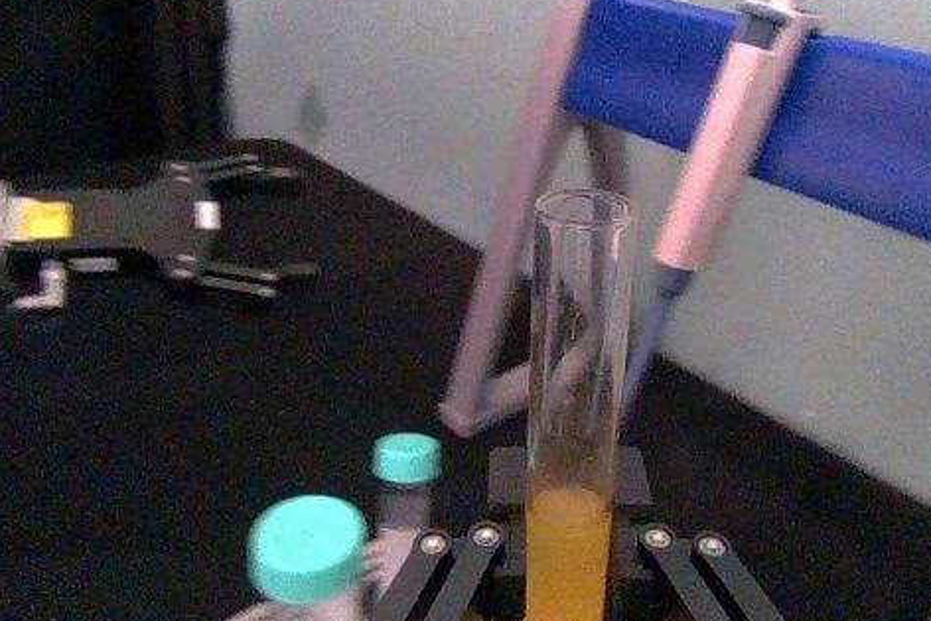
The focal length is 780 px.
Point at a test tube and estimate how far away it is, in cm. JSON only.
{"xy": [584, 229], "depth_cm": 11.7}
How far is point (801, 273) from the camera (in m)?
0.483
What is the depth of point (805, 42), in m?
0.330
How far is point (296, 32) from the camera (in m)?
0.869
